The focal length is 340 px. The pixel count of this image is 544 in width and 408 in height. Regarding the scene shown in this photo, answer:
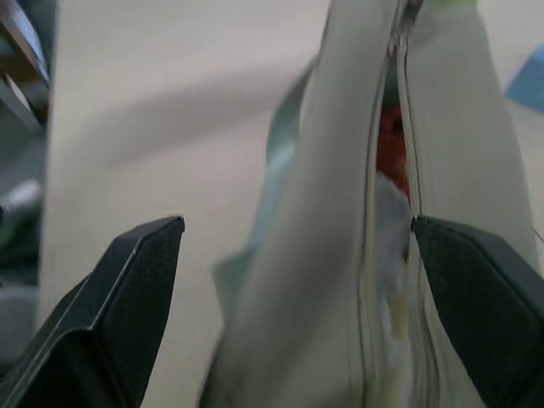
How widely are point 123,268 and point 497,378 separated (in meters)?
0.075

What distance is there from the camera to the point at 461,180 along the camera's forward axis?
107 mm

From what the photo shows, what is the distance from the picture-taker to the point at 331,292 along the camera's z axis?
0.090 metres

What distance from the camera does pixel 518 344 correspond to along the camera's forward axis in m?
0.062

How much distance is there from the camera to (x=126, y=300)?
0.065m

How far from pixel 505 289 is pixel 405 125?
0.213 feet

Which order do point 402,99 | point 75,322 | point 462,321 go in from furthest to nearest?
point 402,99, point 462,321, point 75,322

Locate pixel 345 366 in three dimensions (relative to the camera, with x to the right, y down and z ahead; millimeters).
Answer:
(21, 43, 89)

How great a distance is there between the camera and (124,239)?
0.251ft

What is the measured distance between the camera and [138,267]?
7.1 cm

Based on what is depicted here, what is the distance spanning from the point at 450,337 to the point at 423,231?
2.7 centimetres

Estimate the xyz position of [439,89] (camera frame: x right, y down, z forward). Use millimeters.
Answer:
(59, -39, 115)

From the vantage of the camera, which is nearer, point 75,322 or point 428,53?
point 75,322

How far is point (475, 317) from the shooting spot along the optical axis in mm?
73

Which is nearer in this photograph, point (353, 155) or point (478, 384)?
point (478, 384)

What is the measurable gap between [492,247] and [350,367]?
0.047m

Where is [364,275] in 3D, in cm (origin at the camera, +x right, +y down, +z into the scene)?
(2.8, 2.1, 9.7)

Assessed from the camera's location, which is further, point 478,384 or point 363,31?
point 363,31

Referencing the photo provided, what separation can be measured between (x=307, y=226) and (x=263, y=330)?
0.031 m

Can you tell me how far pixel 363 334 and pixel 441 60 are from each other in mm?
99

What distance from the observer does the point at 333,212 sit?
0.326ft

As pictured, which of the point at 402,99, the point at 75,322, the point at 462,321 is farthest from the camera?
the point at 402,99

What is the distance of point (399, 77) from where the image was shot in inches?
4.64
